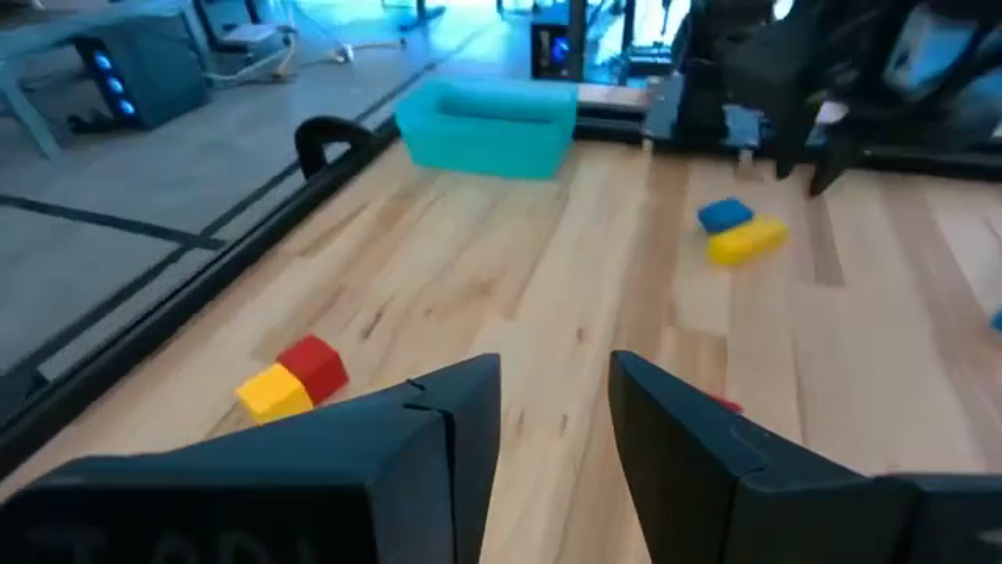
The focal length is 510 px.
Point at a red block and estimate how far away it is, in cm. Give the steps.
Position in the image: (307, 359)
Edges: (296, 343), (335, 390)
Apparent size = sqrt((335 - 296)^2 + (390 - 343)^2) = 61 px
Real size ≈ 4.1 cm
Distance = focal length * real size / apparent size = 510 * 4.1 / 61 = 34.3 cm
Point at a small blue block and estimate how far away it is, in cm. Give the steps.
Position in the image: (725, 213)
Edges: (702, 223), (746, 205)
Apparent size = sqrt((746 - 702)^2 + (223 - 205)^2) = 48 px
Real size ≈ 4.4 cm
Distance = focal length * real size / apparent size = 510 * 4.4 / 48 = 46.8 cm
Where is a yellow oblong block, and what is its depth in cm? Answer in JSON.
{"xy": [756, 235], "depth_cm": 43.5}
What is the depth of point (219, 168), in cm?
254.0
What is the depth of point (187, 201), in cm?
229.9
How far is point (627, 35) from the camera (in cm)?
276.9
